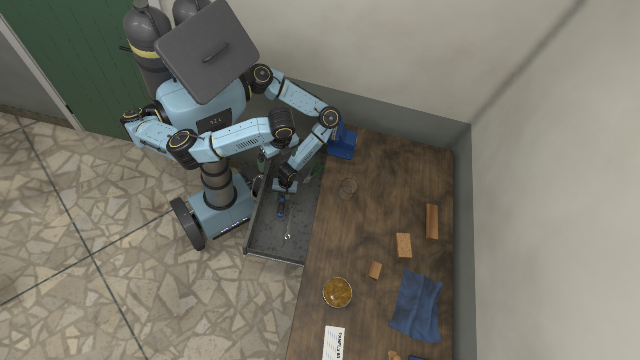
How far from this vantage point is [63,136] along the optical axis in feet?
8.345

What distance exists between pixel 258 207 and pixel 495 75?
117.5cm

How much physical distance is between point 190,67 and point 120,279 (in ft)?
5.596

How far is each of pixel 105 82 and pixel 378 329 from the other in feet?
6.406

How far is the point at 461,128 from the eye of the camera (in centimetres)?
184.4

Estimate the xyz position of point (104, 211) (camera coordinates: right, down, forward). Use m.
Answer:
(-1.407, 0.206, 2.354)

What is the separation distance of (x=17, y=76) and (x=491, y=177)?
8.767 ft

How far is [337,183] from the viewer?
1698mm

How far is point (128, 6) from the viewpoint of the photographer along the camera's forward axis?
1.555 meters

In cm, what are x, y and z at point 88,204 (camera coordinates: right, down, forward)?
(-151.4, 16.0, 235.8)

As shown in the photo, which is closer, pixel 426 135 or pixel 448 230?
pixel 448 230

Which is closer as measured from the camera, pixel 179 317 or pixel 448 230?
pixel 448 230

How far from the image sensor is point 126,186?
2453mm

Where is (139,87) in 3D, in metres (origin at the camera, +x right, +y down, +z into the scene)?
(-1.019, -0.522, 2.035)

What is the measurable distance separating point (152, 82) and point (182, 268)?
136.5 cm

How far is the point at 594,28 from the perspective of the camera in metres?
1.103

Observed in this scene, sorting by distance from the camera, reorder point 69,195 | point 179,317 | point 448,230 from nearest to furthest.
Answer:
point 448,230 < point 179,317 < point 69,195

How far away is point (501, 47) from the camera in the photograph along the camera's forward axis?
55.00 inches

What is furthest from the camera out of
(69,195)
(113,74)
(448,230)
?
(69,195)

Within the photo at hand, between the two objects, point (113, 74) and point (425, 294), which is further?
point (113, 74)

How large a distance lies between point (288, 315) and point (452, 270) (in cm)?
111.2

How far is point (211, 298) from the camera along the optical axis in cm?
222.0

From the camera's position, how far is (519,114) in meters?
1.396
